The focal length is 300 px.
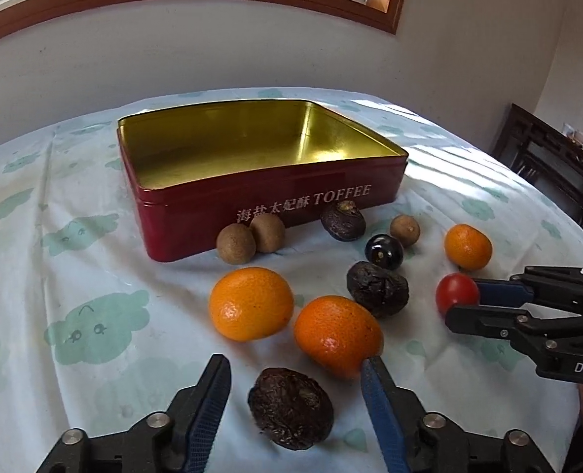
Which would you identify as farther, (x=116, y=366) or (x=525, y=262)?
(x=525, y=262)

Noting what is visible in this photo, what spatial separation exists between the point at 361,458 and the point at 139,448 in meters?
0.095

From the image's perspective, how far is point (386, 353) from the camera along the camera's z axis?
149 mm

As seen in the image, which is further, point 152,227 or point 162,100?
point 162,100

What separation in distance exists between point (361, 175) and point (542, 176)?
245.8 cm

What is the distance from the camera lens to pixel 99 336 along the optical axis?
0.131 meters

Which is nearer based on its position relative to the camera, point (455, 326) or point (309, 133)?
point (455, 326)

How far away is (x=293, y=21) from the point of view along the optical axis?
645mm

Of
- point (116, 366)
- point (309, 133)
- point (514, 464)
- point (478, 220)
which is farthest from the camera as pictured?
point (309, 133)

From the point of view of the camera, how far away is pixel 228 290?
134 mm

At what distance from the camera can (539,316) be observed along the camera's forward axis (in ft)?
0.627

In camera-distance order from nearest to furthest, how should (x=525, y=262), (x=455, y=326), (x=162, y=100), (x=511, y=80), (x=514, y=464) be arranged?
(x=514, y=464) < (x=455, y=326) < (x=525, y=262) < (x=162, y=100) < (x=511, y=80)

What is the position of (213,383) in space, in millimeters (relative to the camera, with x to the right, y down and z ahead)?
(-27, 49, 91)

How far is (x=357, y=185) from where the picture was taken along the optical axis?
0.791 ft

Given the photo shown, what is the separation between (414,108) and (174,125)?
108.6 centimetres

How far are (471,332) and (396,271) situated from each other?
0.071m

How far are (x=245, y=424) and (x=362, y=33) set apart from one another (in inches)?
39.14

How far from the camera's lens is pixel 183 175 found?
0.884 feet

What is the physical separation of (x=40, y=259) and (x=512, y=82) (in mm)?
2285

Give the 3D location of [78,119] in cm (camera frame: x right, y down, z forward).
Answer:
(-35.7, -21.5, 39.7)

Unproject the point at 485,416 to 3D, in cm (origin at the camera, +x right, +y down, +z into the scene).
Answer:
(11.0, 9.6, 12.2)

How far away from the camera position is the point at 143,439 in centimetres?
5.9

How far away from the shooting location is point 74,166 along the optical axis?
0.272 meters
